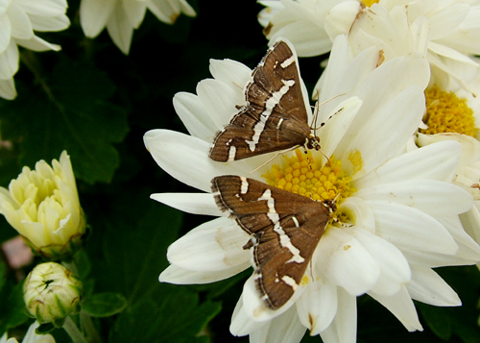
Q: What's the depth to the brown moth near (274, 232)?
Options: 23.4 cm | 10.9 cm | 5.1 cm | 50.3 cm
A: 10.9 cm
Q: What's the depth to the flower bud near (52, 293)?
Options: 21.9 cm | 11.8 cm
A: 11.8 cm
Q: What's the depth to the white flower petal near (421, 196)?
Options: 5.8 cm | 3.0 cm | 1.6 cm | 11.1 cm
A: 11.1 cm
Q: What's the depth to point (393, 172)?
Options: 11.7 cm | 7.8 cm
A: 11.7 cm
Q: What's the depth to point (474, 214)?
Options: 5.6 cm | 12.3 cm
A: 12.3 cm
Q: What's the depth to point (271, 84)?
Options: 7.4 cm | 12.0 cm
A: 12.0 cm
